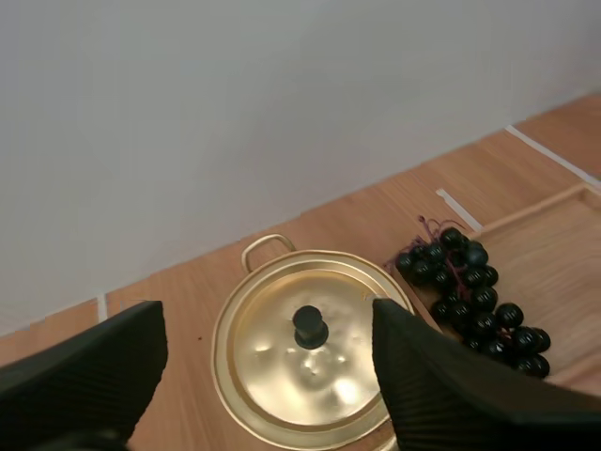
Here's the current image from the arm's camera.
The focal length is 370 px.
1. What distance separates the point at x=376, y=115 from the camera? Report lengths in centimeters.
42.9 cm or so.
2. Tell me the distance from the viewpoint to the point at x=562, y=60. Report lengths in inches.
Its depth is about 19.3 in.
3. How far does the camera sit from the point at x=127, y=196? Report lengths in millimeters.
The camera is 375 mm from the point at x=127, y=196.
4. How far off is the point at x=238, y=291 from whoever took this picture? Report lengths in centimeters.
33.4 cm from the camera.
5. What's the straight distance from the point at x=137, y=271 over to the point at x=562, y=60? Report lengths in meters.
About 0.623 m apart.
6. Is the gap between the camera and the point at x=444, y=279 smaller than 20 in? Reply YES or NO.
YES
